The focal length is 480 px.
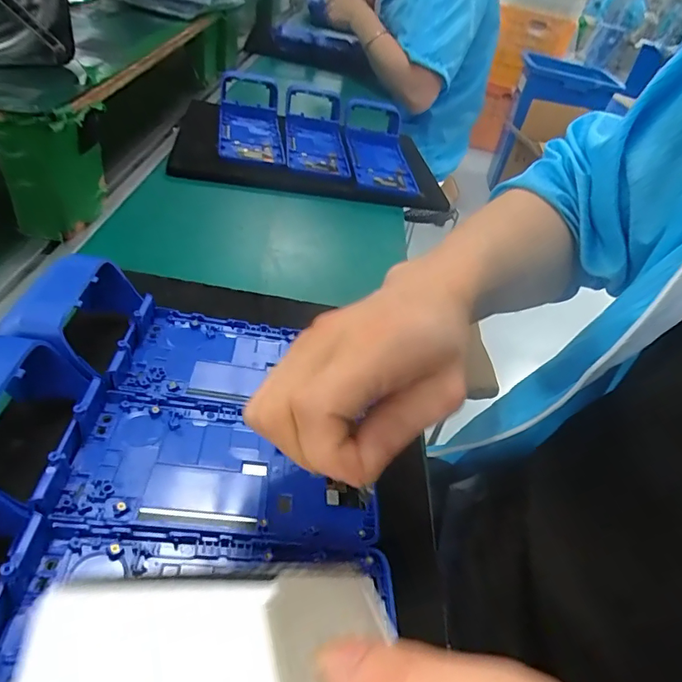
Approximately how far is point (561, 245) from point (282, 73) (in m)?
0.88

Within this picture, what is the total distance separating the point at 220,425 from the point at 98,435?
6.5 cm

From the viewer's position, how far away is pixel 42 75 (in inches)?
16.48

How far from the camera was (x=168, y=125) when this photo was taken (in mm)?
649

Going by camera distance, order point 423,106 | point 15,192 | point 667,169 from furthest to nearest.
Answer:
point 423,106 → point 15,192 → point 667,169

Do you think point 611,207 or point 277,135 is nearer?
point 611,207

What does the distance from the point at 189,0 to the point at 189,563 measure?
751 millimetres

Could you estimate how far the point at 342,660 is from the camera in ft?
0.48

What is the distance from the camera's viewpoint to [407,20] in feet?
3.09

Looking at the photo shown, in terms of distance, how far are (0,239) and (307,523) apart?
1.188 feet

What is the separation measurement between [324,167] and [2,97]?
344 millimetres

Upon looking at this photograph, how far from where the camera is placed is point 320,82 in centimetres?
101.7

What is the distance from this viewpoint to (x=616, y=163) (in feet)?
0.98

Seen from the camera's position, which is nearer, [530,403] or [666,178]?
[666,178]

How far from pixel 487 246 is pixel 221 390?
0.626 feet

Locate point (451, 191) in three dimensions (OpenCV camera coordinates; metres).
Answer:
(0.321, -0.434, 1.396)

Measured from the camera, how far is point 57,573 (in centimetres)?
20.8

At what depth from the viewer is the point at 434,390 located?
0.674 ft

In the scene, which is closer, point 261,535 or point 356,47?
point 261,535

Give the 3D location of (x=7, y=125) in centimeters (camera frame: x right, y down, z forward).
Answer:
(-24.1, -15.5, 34.5)

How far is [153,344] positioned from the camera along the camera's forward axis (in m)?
0.32

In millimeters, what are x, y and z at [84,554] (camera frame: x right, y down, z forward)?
(-116, 96, 215)

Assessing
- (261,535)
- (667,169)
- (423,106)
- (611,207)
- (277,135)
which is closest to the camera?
(261,535)
